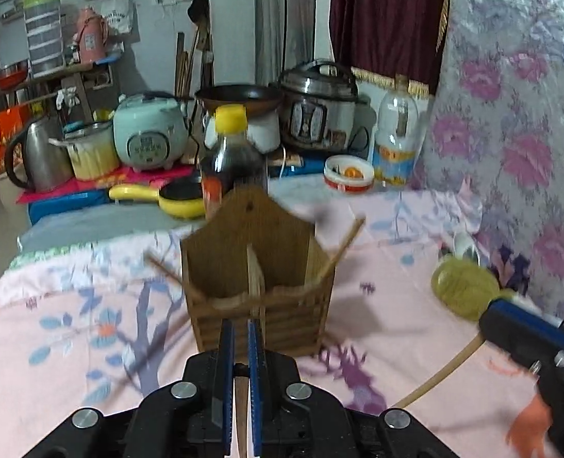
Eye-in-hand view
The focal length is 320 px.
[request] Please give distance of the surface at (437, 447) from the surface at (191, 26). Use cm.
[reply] 242.5 cm
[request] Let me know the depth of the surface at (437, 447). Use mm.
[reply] 54 mm
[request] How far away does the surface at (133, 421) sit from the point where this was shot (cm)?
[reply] 6.1 cm
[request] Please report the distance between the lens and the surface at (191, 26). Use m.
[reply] 1.850 m
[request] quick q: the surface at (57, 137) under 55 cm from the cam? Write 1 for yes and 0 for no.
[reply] 0
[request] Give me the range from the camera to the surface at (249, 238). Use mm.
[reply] 327 mm
